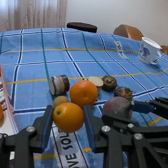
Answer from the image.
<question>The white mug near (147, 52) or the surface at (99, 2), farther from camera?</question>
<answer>The surface at (99, 2).</answer>
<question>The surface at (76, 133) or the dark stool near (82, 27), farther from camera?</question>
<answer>The dark stool near (82, 27).</answer>
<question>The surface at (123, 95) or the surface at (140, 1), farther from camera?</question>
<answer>The surface at (140, 1).</answer>
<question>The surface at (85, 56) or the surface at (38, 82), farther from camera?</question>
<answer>The surface at (85, 56).</answer>
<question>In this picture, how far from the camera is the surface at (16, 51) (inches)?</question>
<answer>11.7 inches.</answer>
